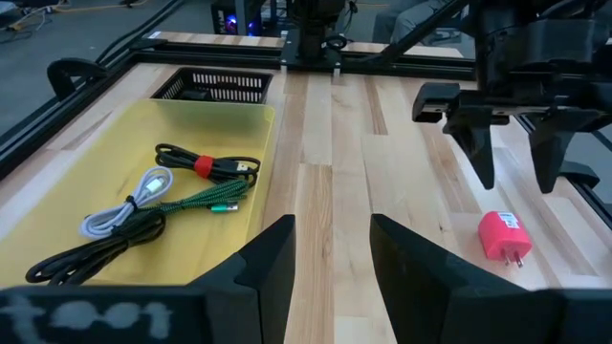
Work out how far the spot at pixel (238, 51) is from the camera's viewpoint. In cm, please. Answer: 67.3 cm or so.
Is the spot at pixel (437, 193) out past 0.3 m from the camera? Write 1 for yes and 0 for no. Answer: 1
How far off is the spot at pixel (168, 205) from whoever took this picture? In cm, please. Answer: I'd estimate 33.0 cm.
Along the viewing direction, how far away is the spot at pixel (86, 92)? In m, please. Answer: The depth is 0.514 m.
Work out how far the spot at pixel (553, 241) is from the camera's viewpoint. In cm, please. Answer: It's 33.6 cm away.
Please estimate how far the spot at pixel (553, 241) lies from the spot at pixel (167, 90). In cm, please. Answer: They're about 52.2 cm apart.
